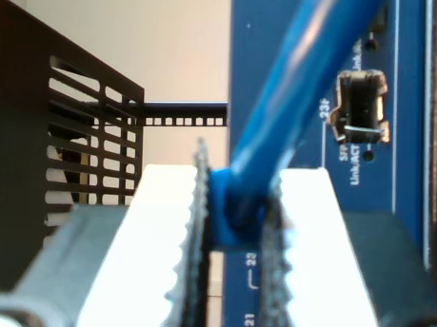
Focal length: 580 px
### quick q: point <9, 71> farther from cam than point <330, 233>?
Yes.

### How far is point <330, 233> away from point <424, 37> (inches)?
Around 2.7 in.

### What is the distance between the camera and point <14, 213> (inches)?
Around 14.2 in.

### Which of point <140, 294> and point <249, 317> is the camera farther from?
Point <249, 317>.

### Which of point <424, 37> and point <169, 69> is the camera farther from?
Point <169, 69>.

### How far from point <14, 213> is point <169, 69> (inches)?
Around 71.3 in.

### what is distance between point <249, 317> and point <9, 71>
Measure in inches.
Around 10.5 in.

